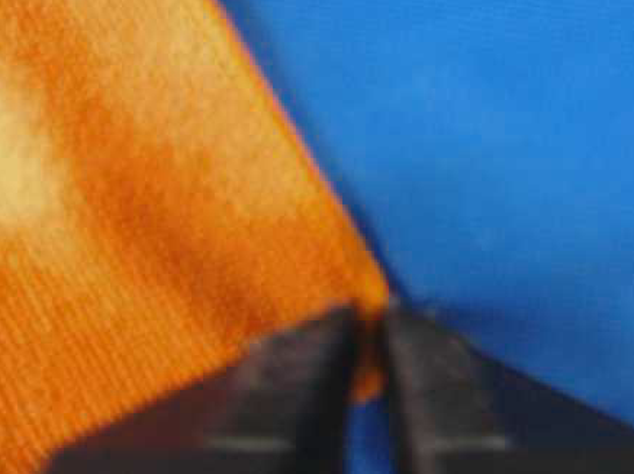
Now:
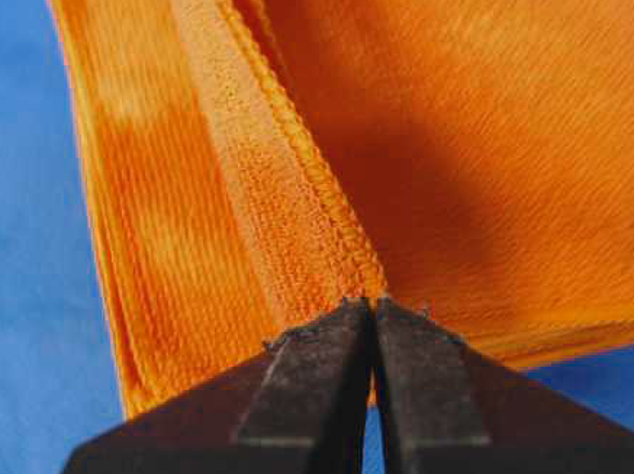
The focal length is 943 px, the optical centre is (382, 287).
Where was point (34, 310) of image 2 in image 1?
out of view
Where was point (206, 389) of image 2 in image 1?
on the gripper
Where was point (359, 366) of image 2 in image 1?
on the gripper
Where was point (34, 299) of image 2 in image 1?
out of view
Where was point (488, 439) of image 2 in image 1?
on the gripper
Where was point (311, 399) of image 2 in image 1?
on the gripper
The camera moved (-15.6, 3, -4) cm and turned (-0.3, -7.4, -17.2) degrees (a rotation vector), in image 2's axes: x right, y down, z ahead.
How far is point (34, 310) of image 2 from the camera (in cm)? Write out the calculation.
In image 1: out of view, so can't triangulate
Depth by eye: about 23.9 cm
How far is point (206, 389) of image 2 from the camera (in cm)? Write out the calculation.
In image 1: it moves with the camera, so can't triangulate
Depth by eye: about 10.7 cm
